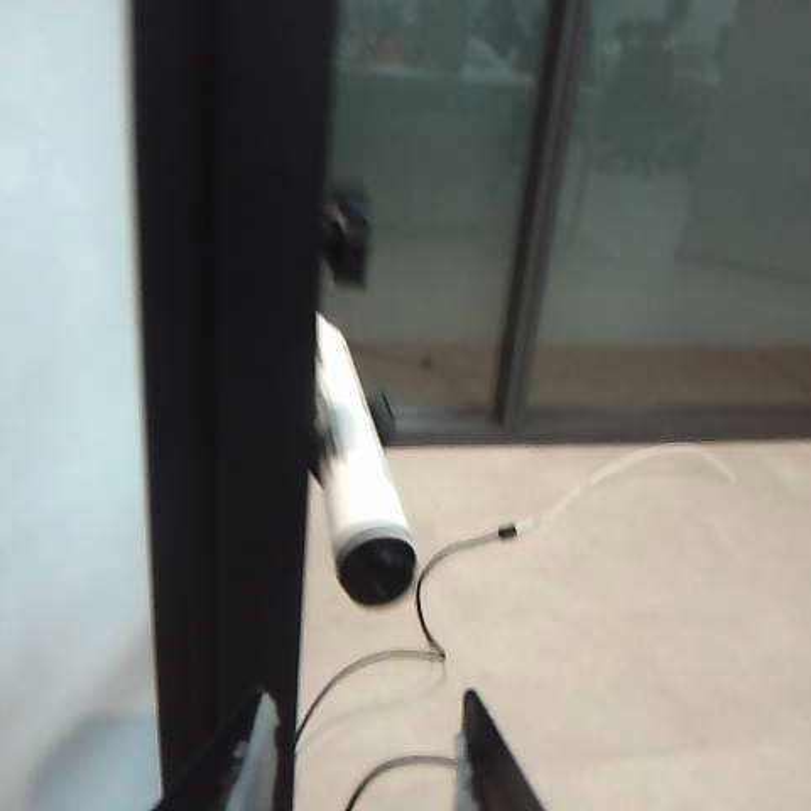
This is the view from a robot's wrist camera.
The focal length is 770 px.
Measured along the approach axis, the fingertips are short of the marker pen at [359, 482] by 65 mm.
In the left-right direction, the marker pen at [359, 482] is displaced from the claw by 9 mm to the left.
